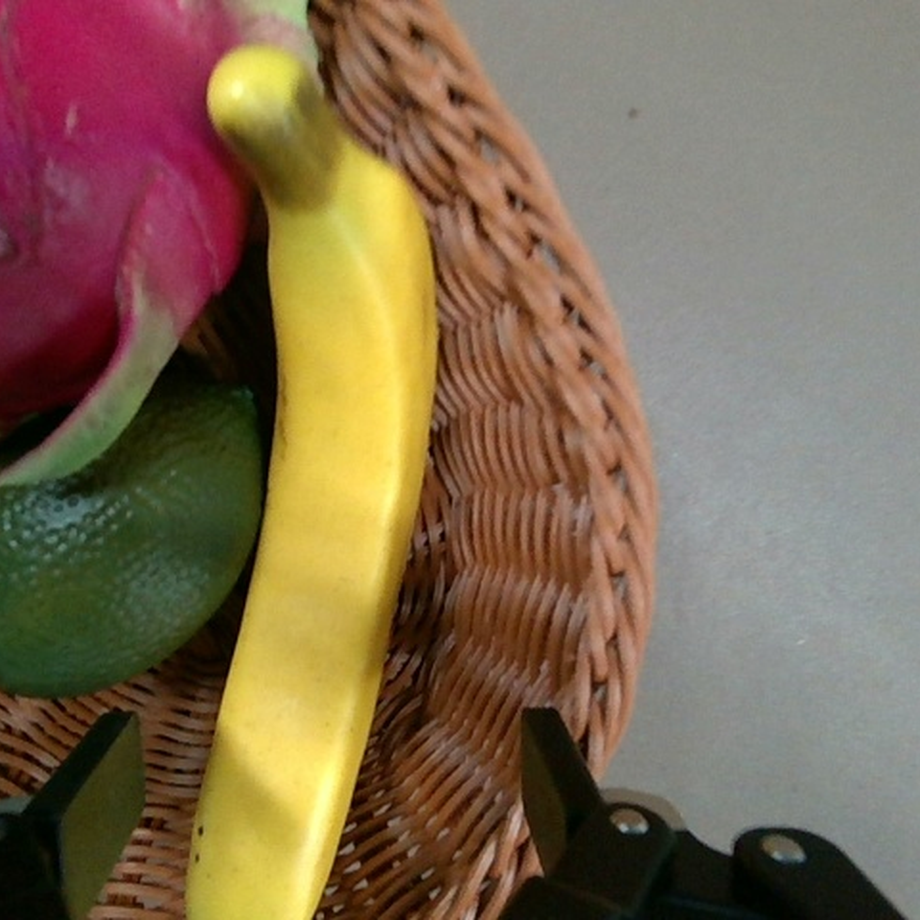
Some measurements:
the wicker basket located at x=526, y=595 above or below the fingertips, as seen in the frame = above
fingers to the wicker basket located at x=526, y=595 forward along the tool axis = 1.1 centimetres
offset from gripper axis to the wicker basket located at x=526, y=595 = 4.5 centimetres right, 2.8 centimetres up
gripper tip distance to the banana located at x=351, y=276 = 9.8 centimetres
